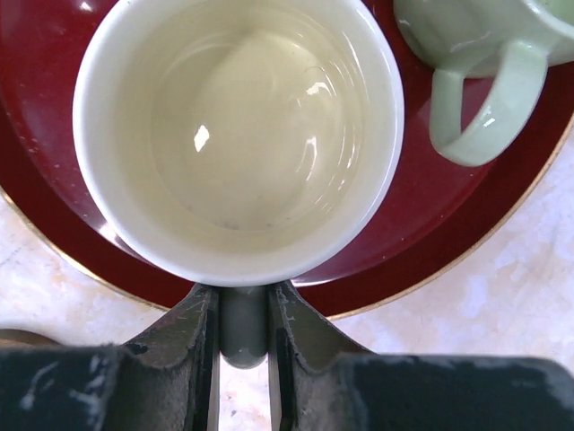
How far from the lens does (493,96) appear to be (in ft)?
0.425

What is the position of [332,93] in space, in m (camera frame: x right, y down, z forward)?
(0.014, -0.039, 0.126)

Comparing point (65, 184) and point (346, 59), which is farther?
point (65, 184)

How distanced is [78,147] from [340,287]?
0.491 ft

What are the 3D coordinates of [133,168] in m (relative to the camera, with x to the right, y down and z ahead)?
(-0.048, -0.015, 0.118)

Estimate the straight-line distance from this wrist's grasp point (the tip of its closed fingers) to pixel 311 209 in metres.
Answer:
0.037

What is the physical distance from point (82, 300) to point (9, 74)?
127mm

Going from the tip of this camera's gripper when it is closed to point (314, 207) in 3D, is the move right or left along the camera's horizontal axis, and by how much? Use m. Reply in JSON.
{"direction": "right", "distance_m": 0.024}

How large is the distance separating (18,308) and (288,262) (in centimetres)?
19.1

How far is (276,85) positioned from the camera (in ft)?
0.432

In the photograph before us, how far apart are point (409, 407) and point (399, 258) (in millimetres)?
188

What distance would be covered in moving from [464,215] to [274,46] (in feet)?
0.452

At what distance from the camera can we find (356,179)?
116 millimetres

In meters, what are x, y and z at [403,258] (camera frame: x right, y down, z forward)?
(0.061, 0.023, 0.212)

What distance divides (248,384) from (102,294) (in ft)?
0.334

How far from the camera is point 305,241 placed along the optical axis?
0.118 metres

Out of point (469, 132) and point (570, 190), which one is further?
point (570, 190)

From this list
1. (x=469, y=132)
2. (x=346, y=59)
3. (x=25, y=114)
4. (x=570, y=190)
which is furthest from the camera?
(x=570, y=190)

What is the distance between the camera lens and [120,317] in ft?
0.717

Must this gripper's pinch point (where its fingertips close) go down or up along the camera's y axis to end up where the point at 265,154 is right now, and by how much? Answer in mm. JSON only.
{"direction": "up", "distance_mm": 42}

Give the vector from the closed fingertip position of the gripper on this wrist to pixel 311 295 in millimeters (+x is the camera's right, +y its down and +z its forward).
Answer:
(28, 22, 62)

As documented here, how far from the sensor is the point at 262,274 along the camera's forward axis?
11.2 centimetres

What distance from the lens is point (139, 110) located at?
119 mm

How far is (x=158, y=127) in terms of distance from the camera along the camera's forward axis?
126mm

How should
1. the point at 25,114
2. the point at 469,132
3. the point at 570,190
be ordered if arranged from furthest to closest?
the point at 570,190
the point at 25,114
the point at 469,132

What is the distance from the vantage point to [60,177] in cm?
19.6

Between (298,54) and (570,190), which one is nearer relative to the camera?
(298,54)
